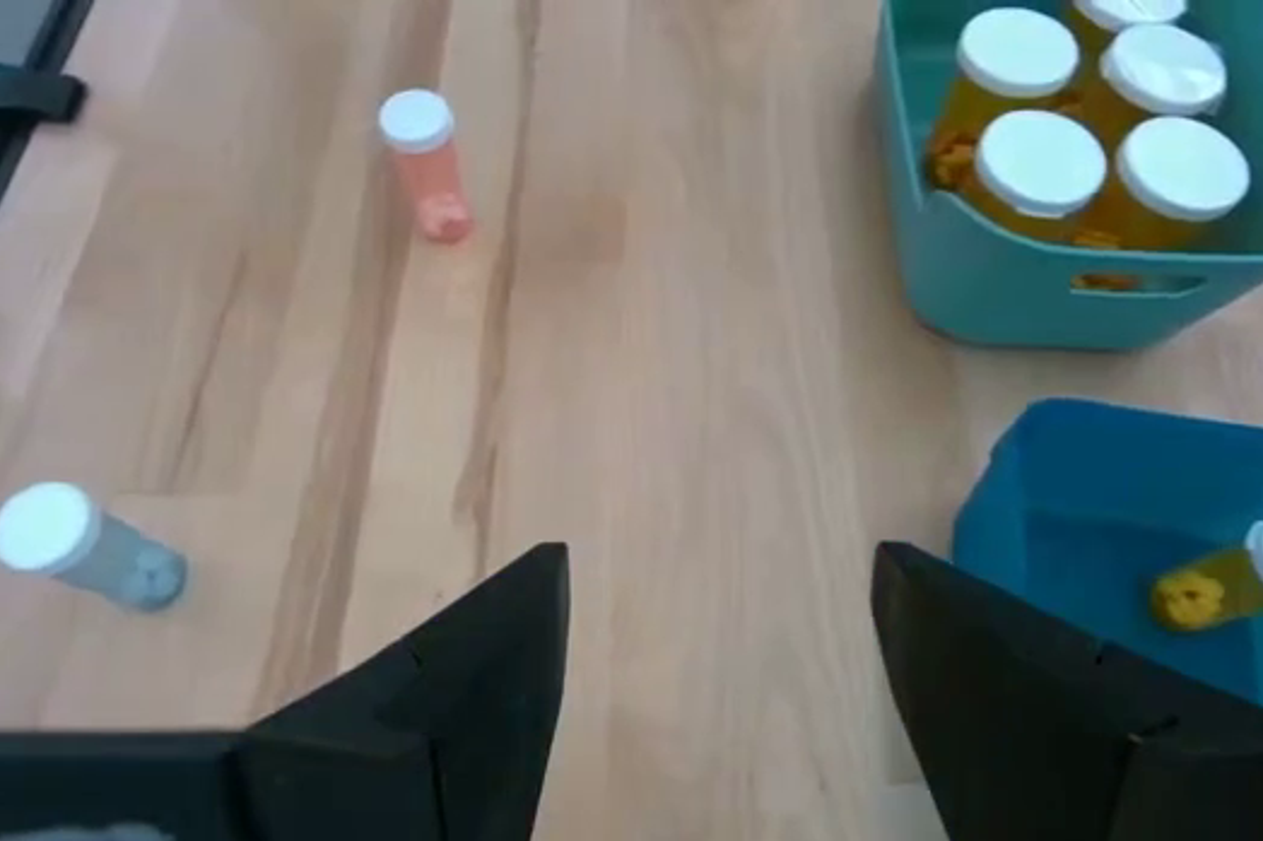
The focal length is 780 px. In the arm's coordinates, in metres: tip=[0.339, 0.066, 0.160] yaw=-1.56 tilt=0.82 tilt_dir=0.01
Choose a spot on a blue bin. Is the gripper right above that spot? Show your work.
Blue bin: at (1076, 521)
Where the gripper would land: (676, 718)
Gap right in the picture ~ 0.153 m
Gap up in the picture ~ 0.071 m
Picture right, in the arm's axes = (cos(yaw), sin(yaw)) = (cos(-1.56), sin(-1.56)) = (0.011, -1.000)
Picture up, in the arm's axes = (-sin(yaw), cos(yaw)) = (1.000, 0.011)
Move = gap right * picture right + gap up * picture up = 0.153 * (0.011, -1.000) + 0.071 * (1.000, 0.011) = (0.073, -0.152) m
New position = tip + move = (0.339, 0.066) + (0.073, -0.152) = (0.412, -0.086) m
Length of the move = sqrt(0.073**2 + (-0.152)**2) = 0.169 m
Lined up (within 0.02 m)? 0.169 >= 0.02, so no
